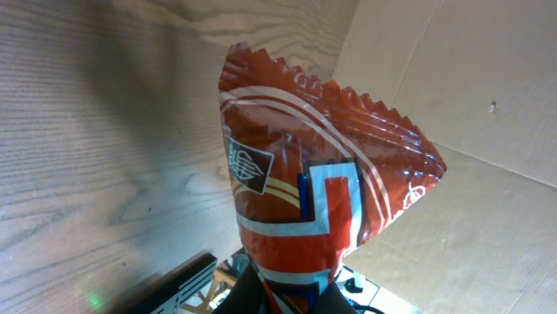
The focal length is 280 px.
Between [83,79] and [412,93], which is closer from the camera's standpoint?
[83,79]

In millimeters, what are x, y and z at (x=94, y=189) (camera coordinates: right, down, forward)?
(-184, 32, 277)

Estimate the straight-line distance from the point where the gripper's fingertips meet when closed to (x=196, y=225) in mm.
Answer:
414

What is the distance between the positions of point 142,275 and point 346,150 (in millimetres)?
437

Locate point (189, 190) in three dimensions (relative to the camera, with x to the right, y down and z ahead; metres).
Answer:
(-0.134, 0.049, 0.416)

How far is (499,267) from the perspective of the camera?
628 millimetres

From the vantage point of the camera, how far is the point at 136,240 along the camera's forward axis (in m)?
0.36

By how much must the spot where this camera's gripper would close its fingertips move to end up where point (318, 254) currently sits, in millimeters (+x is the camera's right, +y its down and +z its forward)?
(9, -13, -34)

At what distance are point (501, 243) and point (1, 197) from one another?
2.718ft

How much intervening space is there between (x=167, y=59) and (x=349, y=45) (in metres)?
0.57

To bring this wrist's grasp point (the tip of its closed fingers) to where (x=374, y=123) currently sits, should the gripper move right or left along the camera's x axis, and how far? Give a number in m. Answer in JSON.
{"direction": "right", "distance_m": 0.022}

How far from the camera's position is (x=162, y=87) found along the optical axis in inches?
11.69

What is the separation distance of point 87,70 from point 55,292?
23.2 cm

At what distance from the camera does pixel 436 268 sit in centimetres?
69.4

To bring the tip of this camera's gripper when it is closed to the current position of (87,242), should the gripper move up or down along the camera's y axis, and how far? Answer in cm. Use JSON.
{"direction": "down", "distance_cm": 5.6}

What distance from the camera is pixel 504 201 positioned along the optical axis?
23.99 inches

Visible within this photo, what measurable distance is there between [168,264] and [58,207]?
23.8 centimetres

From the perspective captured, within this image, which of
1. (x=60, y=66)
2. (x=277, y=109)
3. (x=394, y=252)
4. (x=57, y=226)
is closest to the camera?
(x=277, y=109)

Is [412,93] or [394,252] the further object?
[394,252]

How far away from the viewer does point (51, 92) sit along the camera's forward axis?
0.688 ft

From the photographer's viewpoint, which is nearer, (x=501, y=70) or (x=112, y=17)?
(x=112, y=17)

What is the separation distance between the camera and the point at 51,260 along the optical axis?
10.61 inches

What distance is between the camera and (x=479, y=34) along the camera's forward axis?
0.60m

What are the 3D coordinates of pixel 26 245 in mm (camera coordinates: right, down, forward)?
(-220, 76, 243)

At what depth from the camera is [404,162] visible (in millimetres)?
61

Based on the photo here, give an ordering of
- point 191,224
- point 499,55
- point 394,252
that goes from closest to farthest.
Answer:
point 191,224 < point 499,55 < point 394,252

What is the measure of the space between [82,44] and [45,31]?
2.4 centimetres
